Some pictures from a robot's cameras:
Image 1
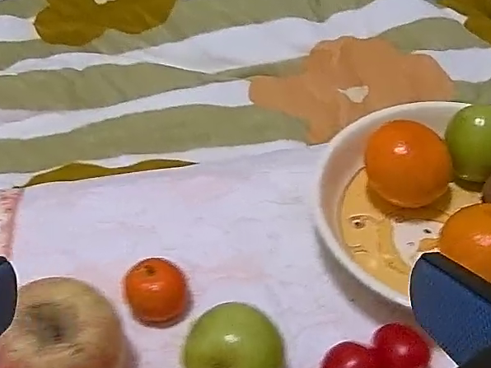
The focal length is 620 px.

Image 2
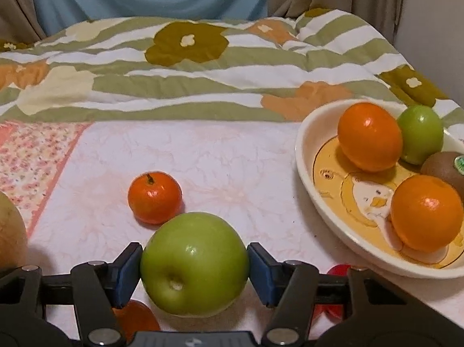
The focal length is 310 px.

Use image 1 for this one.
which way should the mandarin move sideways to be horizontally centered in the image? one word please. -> Right.
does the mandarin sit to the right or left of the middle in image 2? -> Right.
